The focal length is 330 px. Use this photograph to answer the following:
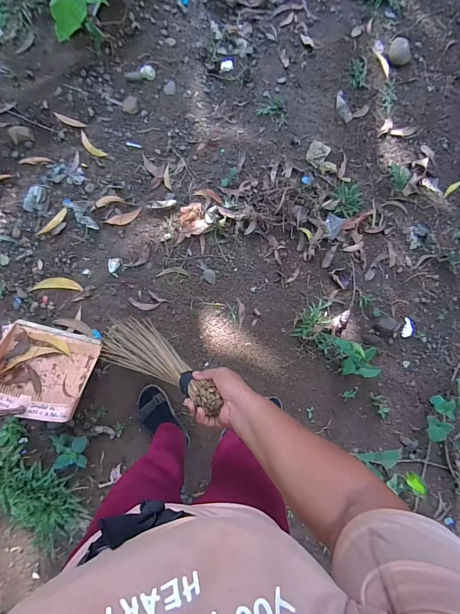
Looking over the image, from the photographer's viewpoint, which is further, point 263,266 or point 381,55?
point 381,55

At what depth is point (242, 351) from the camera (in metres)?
1.193

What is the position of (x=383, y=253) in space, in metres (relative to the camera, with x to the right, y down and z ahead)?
(0.595, -0.206, 1.299)

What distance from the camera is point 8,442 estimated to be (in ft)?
3.449

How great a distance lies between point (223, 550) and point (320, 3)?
1841 millimetres

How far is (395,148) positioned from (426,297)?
61.2cm

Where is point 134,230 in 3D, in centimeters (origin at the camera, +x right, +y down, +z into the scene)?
(-34.7, -27.7, 121.4)

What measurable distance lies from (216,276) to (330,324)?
1.476 feet

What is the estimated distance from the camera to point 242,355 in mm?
1192

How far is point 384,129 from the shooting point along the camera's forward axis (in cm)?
134.3

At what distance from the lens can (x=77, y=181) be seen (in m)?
1.194

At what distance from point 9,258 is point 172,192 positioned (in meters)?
0.607

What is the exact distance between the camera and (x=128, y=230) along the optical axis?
1.211m

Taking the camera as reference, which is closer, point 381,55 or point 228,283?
point 228,283

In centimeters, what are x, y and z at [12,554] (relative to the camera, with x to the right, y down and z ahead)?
(-69.9, 79.6, 107.7)

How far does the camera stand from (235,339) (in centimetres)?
119.2

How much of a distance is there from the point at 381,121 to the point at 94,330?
4.472ft

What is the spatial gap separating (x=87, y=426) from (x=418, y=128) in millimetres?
1704

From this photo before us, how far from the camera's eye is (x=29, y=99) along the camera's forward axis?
3.823 ft

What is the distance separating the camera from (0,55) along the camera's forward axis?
3.734ft
